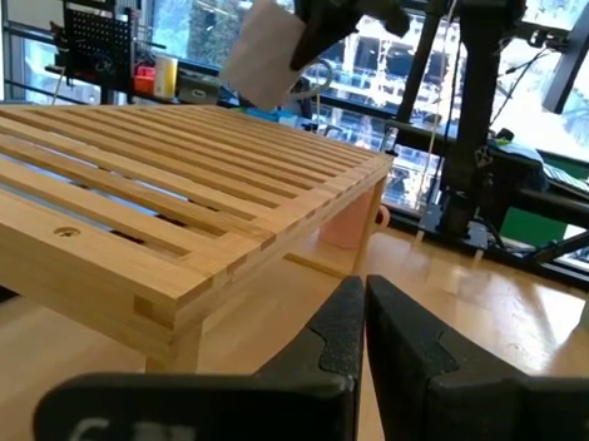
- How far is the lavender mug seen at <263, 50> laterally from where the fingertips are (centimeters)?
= left by 7.6
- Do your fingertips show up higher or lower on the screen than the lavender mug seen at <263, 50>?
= lower
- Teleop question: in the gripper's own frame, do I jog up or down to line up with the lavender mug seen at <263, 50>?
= up
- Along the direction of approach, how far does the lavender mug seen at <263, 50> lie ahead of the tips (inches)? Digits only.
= 14.8
